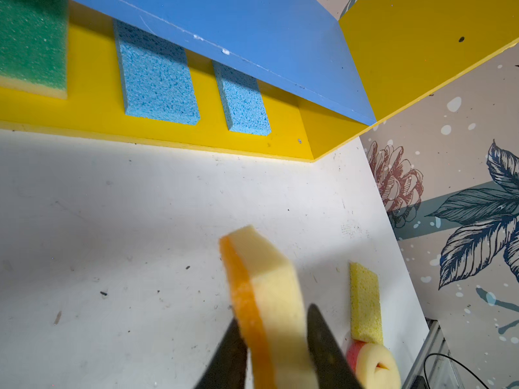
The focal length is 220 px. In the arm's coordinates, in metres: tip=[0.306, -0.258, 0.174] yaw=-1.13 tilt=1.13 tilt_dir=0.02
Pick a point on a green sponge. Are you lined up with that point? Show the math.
Green sponge: at (17, 31)
Spot straight below the gripper: (159, 319)
Gap right in the picture ≈ -0.163 m
Gap up in the picture ≈ 0.189 m
Picture right, in the arm's axes = (cos(yaw), sin(yaw)) = (cos(-1.13), sin(-1.13)) = (0.427, -0.904)
Picture up, in the arm's axes = (-sin(yaw), cos(yaw)) = (0.904, 0.427)
Move = gap right * picture right + gap up * picture up = -0.163 * (0.427, -0.904) + 0.189 * (0.904, 0.427) = (0.101, 0.228) m
Target = tip + move = (0.306, -0.258) + (0.101, 0.228) = (0.407, -0.030) m
Length of the move = sqrt(0.101^2 + 0.228^2) = 0.249 m
Lined up (within 0.02 m)? 0.249 >= 0.02, so no
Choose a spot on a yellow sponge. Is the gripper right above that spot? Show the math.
Yellow sponge: at (363, 278)
Spot straight below the gripper: (159, 319)
Gap right in the picture ≈ 0.343 m
Gap up in the picture ≈ 0.061 m
Picture right, in the arm's axes = (cos(yaw), sin(yaw)) = (cos(-1.13), sin(-1.13)) = (0.427, -0.904)
Picture up, in the arm's axes = (-sin(yaw), cos(yaw)) = (0.904, 0.427)
Move = gap right * picture right + gap up * picture up = 0.343 * (0.427, -0.904) + 0.061 * (0.904, 0.427) = (0.202, -0.284) m
Target = tip + move = (0.306, -0.258) + (0.202, -0.284) = (0.508, -0.542) m
Length of the move = sqrt(0.202^2 + (-0.284)^2) = 0.349 m
Lined up (within 0.02 m)? 0.349 >= 0.02, so no
